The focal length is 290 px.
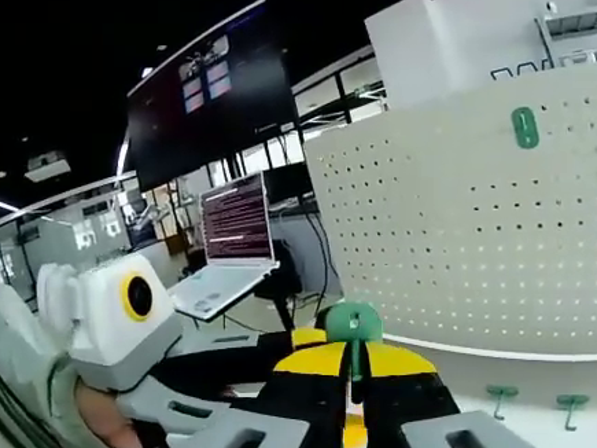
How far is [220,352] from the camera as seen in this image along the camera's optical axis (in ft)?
0.560

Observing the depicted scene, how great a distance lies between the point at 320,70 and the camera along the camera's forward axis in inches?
156.49

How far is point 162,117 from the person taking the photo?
29.44 inches

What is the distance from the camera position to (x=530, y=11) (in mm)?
1391

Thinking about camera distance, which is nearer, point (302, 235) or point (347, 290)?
point (347, 290)

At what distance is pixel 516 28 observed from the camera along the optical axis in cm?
156.9

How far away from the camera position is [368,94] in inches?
141.74

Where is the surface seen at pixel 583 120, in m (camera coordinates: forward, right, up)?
(0.165, 0.273, 0.100)

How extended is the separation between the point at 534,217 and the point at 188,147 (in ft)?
2.531

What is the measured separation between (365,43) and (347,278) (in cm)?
367.2

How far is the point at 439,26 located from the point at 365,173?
8.967 ft

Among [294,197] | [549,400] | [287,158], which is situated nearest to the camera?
[549,400]

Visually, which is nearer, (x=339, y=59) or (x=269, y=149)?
(x=339, y=59)

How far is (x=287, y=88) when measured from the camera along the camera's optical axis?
1.898ft

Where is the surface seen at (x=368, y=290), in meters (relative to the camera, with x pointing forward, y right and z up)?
(0.480, 0.117, -0.115)

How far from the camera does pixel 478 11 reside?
1.769 m

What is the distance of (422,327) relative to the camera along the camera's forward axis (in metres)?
0.415

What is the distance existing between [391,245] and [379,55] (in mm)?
2880

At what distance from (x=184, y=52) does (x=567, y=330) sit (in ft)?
3.256

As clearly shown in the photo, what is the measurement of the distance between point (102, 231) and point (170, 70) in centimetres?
500.2

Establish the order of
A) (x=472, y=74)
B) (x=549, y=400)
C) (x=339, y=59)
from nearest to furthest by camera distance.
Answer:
(x=549, y=400) < (x=472, y=74) < (x=339, y=59)

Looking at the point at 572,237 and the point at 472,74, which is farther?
the point at 472,74

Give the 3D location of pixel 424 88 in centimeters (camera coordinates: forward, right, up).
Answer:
(234.1, 115.5, 128.4)
